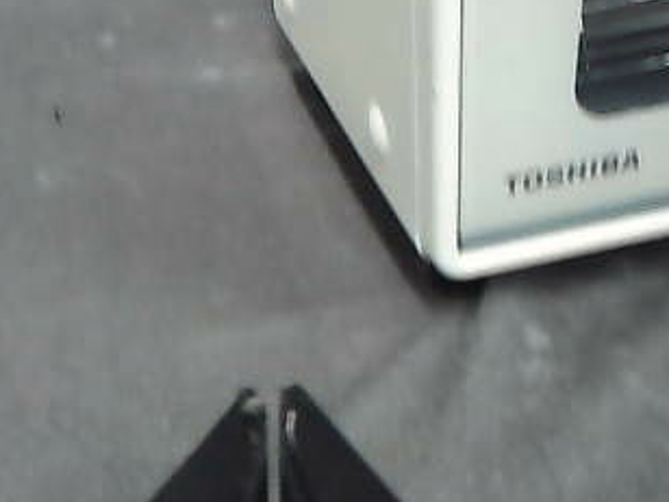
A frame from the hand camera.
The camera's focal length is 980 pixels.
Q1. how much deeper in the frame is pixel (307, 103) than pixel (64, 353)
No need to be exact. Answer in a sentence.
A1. Subtracting the depth of pixel (64, 353) from that of pixel (307, 103) gives 13 cm.

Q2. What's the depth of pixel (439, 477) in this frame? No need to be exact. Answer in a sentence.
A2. Along the camera's viewing axis, pixel (439, 477) is 27 cm out.

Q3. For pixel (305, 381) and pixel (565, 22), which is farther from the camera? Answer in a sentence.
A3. Depth comparison of pixel (305, 381) and pixel (565, 22): the farther is pixel (305, 381).

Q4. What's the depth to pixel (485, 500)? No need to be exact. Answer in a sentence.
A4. Looking through the camera, pixel (485, 500) is about 26 cm away.

